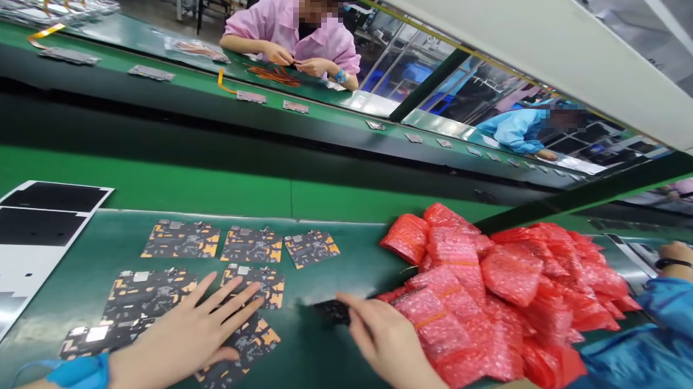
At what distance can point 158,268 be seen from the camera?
0.321 m

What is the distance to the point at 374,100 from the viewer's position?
279.3cm

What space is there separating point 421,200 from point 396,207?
0.391 ft

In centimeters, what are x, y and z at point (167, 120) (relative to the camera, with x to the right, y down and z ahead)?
(-40.0, -22.0, 47.1)

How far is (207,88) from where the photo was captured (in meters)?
0.618

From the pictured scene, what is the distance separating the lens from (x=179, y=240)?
0.351 meters

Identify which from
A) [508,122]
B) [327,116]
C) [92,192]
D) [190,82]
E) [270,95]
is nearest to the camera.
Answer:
[92,192]

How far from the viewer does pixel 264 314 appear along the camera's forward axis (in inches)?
13.88

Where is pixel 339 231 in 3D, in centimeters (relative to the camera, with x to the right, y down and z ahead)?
(-1.6, 10.0, 50.1)

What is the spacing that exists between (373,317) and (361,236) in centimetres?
23.3

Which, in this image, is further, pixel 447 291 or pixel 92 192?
pixel 447 291

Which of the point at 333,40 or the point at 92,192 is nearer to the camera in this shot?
the point at 92,192

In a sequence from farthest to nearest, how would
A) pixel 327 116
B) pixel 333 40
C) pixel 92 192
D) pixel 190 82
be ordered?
pixel 333 40 > pixel 327 116 > pixel 190 82 > pixel 92 192

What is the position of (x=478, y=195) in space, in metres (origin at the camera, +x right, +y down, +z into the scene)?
(0.490, 0.002, 0.928)

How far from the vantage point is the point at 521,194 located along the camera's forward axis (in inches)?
43.71

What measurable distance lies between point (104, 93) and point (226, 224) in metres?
0.486

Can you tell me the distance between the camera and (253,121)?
0.604m

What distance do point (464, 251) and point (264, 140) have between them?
54.9 centimetres

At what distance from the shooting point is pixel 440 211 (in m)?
0.636

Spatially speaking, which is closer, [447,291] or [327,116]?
[447,291]

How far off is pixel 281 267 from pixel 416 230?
12.29 inches

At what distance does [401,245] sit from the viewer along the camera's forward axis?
20.00 inches

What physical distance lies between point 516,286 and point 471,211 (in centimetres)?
35.6
